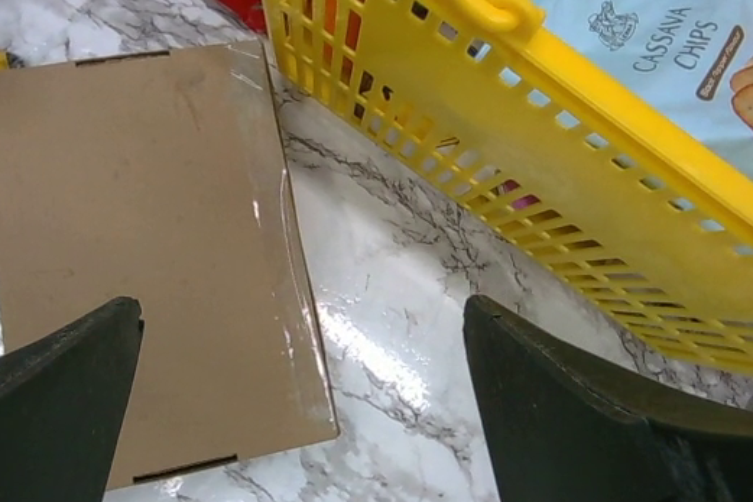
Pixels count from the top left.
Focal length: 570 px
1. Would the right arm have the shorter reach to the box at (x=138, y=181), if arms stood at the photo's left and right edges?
No.
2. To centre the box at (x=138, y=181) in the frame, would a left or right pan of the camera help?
Left.
